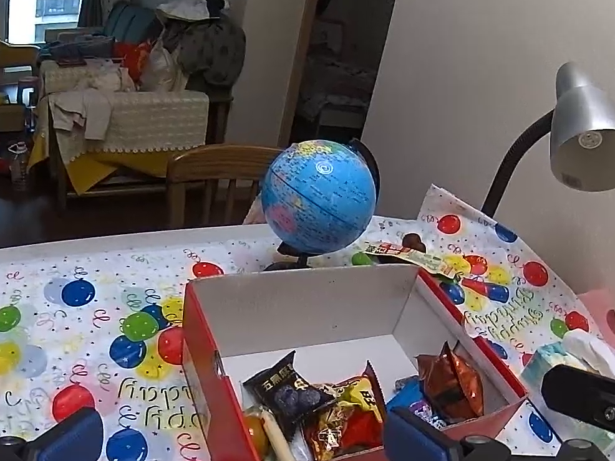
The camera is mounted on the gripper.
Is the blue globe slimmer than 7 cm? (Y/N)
N.
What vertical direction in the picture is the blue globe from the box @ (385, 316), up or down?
Up.
